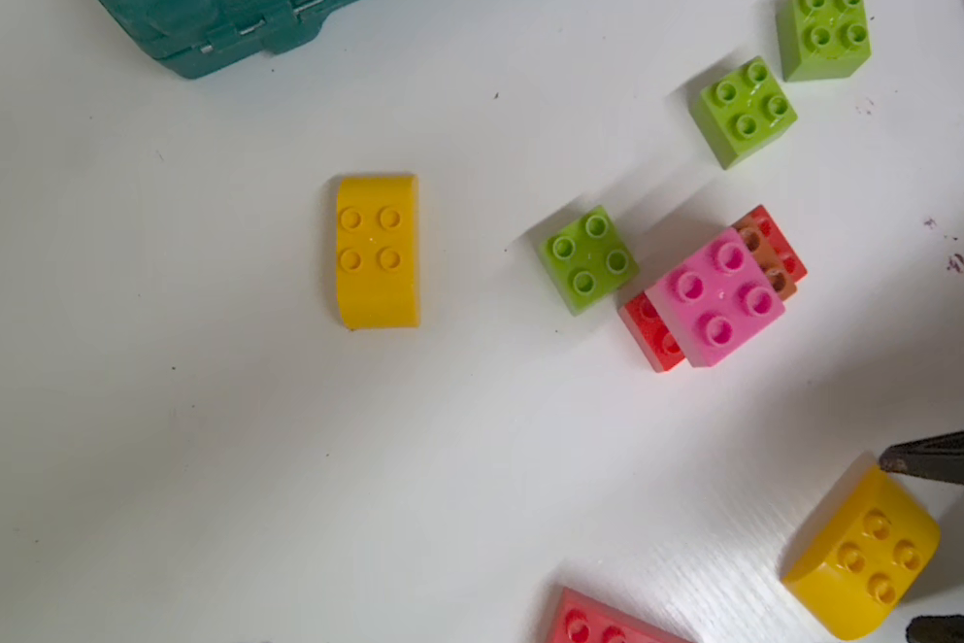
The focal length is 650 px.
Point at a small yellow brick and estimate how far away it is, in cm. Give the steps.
Location: (873, 548)
Edges: (817, 617), (914, 500)
Size in pixels = √((914 - 817)² + (617 - 500)²) = 152 px
True size ≈ 5.9 cm
Distance = focal length · true size / size in pixels = 650 · 5.9 / 152 = 25.2 cm
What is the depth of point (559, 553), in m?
0.272
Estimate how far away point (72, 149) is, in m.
0.287
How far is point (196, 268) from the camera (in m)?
0.282
